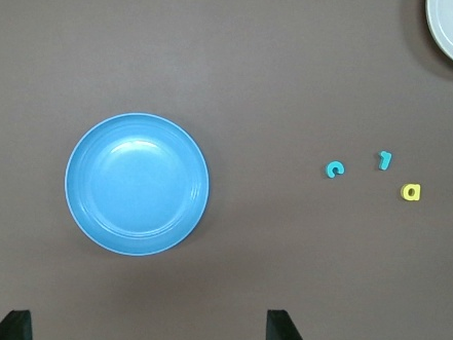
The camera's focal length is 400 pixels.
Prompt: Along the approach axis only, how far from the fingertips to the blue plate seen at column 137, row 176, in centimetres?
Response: 40.6

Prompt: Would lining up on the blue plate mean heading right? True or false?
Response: false

